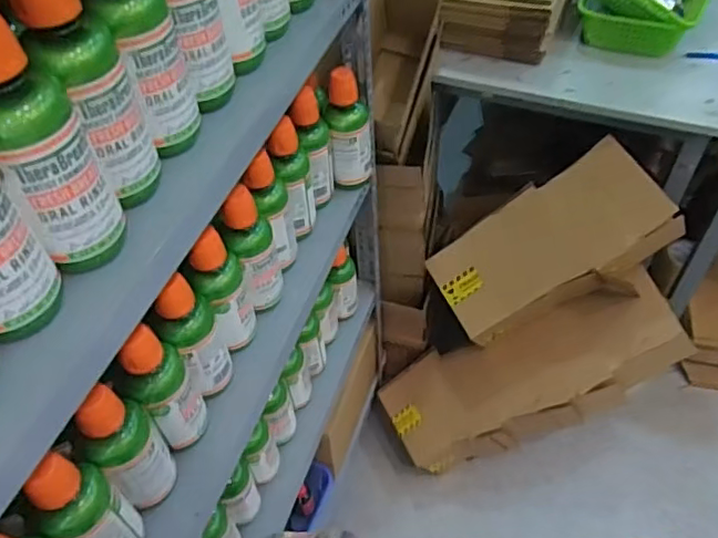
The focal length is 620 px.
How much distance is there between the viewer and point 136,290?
487mm

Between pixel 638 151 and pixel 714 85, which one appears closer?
pixel 714 85

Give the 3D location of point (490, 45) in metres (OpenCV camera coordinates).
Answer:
(0.261, -0.444, 1.236)

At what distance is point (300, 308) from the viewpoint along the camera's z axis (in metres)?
0.864

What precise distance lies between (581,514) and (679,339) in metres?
0.466

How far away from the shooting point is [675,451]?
145.5 cm

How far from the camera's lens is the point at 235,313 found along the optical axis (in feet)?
2.421

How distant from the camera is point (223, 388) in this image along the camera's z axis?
75.8 centimetres

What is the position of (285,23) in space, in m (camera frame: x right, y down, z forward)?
(-0.082, -0.275, 0.695)

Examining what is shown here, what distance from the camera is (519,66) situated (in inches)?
49.34

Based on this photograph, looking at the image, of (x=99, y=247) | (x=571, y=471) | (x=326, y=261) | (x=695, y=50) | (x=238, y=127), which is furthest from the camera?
(x=571, y=471)

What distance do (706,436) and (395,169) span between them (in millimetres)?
1002

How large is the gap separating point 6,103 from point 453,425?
1.130 m

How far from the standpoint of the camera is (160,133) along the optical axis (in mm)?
538

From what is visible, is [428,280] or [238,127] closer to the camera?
[238,127]

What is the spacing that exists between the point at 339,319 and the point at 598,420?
0.715 meters

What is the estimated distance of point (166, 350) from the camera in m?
0.646

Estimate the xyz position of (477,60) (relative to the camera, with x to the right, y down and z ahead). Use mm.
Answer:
(238, -422, 1254)

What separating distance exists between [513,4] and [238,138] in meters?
0.741

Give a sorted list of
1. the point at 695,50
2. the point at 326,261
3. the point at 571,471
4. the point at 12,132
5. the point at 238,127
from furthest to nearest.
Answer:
the point at 571,471
the point at 695,50
the point at 326,261
the point at 238,127
the point at 12,132

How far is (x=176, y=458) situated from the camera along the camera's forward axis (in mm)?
697

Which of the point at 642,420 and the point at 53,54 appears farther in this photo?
the point at 642,420

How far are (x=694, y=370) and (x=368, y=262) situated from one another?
3.049 ft
